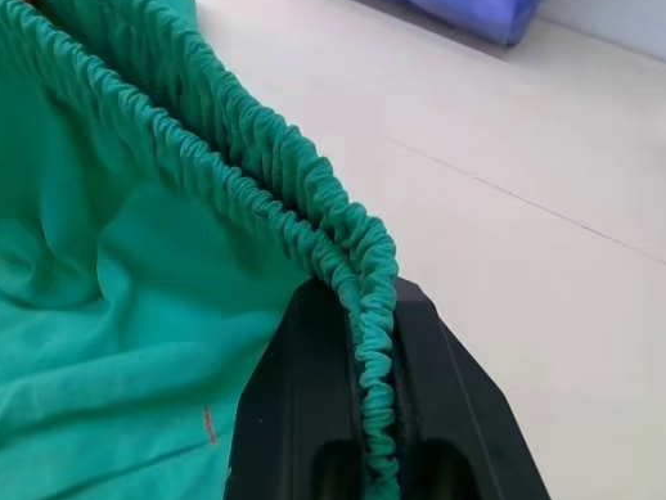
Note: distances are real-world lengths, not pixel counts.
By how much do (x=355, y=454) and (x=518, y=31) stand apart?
466 mm

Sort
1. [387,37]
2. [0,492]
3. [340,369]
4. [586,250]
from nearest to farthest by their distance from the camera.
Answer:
[340,369] → [0,492] → [586,250] → [387,37]

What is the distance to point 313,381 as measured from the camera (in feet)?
0.203

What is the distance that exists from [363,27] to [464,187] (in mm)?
207

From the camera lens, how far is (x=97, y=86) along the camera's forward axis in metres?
0.076

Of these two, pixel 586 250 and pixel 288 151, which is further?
pixel 586 250

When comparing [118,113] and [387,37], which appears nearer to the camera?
[118,113]

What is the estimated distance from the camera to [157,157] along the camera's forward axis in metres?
0.082

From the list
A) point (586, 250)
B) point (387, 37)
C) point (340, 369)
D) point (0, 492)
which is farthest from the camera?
point (387, 37)

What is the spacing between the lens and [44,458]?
127mm

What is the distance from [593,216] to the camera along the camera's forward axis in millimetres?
301

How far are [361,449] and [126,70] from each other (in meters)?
0.068

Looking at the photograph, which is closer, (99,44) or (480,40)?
(99,44)

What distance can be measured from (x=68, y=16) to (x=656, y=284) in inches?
11.38

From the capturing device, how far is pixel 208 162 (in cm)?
7.9

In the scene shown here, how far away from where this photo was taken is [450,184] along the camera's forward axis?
0.929ft

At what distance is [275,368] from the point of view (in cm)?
6.4

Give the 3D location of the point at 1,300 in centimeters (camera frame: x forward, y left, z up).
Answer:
(15.6, 10.7, -1.6)

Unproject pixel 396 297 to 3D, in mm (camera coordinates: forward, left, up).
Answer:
(73, -9, -7)

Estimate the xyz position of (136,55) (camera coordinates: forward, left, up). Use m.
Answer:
(0.078, 0.031, 0.031)

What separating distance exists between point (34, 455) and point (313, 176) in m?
0.112

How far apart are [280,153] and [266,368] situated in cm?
3.2

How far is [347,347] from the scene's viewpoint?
0.068 m
